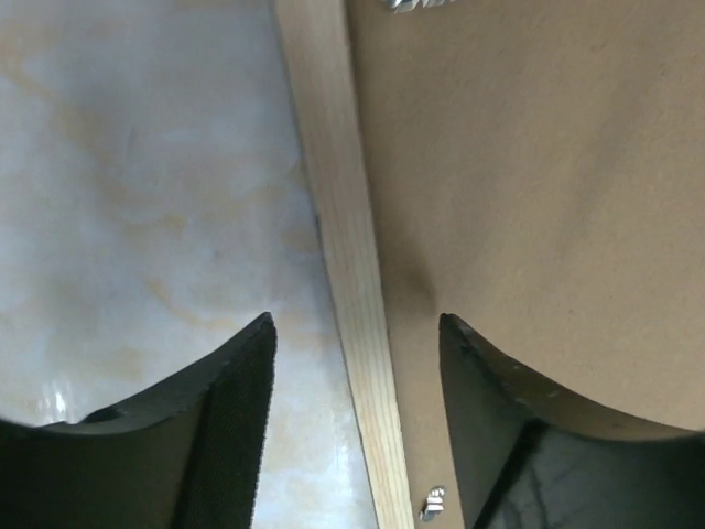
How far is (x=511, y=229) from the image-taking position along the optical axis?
0.15 meters

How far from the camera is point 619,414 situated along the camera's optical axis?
0.07 m

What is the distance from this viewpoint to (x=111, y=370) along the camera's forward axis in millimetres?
160

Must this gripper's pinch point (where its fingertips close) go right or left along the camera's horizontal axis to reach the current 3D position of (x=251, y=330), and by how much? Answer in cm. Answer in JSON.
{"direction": "left", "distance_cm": 2.9}

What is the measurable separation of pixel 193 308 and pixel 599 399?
0.17m

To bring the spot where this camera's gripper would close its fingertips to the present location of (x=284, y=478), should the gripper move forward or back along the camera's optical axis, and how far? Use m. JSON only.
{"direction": "forward", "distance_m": 0.052}

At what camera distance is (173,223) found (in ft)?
0.45

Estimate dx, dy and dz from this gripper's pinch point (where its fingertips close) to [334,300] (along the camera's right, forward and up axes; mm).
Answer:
(-8, 7, 8)

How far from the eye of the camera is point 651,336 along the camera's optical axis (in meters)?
0.19

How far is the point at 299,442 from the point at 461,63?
150mm

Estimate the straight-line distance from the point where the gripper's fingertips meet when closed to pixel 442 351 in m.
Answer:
0.03

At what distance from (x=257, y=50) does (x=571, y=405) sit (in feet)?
0.35

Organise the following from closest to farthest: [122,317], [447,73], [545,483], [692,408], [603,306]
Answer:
[545,483]
[447,73]
[122,317]
[603,306]
[692,408]

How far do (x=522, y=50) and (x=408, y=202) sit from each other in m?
0.05

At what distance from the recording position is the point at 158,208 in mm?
135

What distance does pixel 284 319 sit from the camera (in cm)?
16.1

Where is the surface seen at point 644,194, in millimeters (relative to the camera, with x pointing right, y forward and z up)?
(96, 154, 23)

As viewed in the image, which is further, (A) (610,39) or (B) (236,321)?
(B) (236,321)

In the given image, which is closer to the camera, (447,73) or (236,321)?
(447,73)

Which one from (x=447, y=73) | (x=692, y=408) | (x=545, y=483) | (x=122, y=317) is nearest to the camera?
(x=545, y=483)

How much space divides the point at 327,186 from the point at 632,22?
0.308 ft

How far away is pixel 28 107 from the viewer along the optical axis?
0.384 ft

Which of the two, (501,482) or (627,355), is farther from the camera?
(627,355)

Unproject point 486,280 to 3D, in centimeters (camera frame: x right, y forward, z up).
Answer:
(4.6, 16.2, -0.5)

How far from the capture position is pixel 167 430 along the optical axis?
0.212 ft

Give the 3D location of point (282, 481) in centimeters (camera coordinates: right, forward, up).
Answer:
(-3.0, 20.2, -9.2)

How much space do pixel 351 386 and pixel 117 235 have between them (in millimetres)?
95
